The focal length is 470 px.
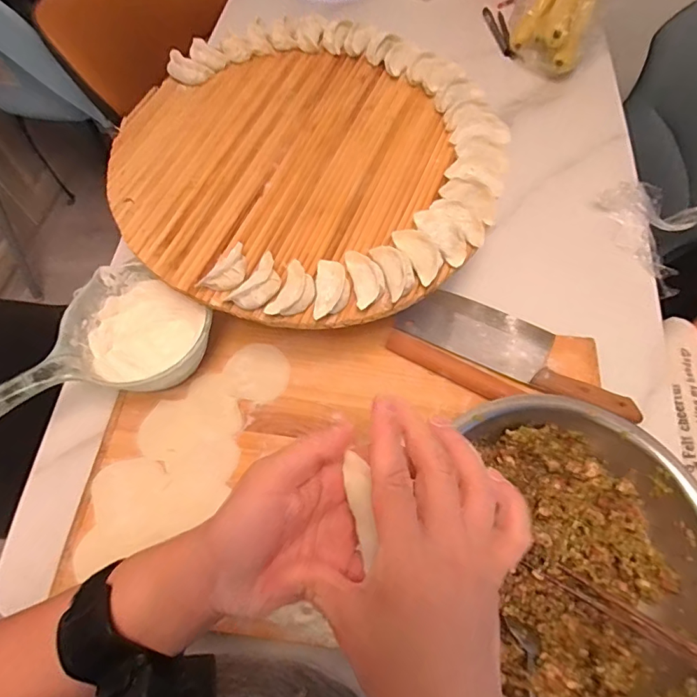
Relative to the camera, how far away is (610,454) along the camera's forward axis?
0.495m

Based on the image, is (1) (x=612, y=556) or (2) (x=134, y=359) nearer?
(1) (x=612, y=556)

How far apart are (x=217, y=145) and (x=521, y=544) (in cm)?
54.3

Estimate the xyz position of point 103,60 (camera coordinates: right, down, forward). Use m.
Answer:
(-0.433, -0.509, 0.829)

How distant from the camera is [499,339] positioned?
58.6 cm

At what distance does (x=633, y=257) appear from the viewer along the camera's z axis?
67.6cm

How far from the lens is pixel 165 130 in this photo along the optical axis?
0.585 meters

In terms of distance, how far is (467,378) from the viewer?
1.837 ft

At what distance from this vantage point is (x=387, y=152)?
570mm

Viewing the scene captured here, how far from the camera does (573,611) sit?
0.453 meters

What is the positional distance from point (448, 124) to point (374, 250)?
0.216m

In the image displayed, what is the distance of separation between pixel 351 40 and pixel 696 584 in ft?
2.417

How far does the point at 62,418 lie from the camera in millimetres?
569

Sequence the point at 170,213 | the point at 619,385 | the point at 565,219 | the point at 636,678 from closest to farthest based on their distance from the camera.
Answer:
the point at 636,678 < the point at 170,213 < the point at 619,385 < the point at 565,219

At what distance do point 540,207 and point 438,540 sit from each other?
64.2cm

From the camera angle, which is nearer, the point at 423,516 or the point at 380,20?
the point at 423,516

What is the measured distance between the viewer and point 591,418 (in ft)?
1.575

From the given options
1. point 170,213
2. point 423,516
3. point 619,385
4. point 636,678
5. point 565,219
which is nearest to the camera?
point 423,516

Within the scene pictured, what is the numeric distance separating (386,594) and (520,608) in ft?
1.030

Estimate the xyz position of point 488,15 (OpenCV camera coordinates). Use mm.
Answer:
(270, -641, 902)

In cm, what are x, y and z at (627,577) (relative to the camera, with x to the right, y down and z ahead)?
(27.2, 22.3, 45.6)

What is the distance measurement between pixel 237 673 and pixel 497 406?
1.083ft

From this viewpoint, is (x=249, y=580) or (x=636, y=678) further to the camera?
(x=636, y=678)
